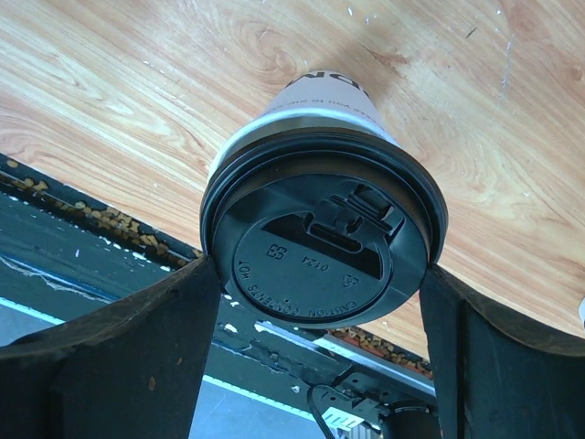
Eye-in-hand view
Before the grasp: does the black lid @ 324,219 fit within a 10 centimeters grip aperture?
Yes.
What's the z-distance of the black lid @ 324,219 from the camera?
12.7 centimeters.
